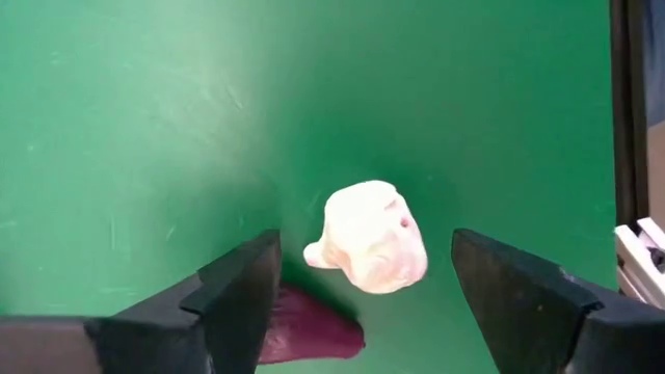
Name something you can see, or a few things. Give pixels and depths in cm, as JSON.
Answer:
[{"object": "lumpy white garlic-like bulb", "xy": [370, 236], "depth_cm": 9.9}]

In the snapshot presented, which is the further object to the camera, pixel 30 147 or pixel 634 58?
pixel 634 58

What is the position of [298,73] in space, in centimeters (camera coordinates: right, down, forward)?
(-1.2, -3.9, 11.2)

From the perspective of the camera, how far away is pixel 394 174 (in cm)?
12.3

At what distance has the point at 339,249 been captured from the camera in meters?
0.103

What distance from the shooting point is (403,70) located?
0.117m

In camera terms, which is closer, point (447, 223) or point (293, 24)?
point (293, 24)

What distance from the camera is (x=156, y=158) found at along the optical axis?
110 millimetres

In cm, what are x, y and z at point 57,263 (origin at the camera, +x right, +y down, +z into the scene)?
(-9.3, 2.4, 11.2)

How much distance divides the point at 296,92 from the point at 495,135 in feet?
0.248

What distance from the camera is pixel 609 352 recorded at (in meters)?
0.052

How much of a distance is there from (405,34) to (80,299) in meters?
0.145

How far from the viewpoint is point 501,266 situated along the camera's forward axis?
79 millimetres

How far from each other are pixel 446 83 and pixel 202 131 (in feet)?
0.283

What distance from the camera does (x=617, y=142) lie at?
136 mm

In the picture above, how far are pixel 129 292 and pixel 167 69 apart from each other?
78 millimetres

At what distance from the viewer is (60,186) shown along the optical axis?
10.7cm
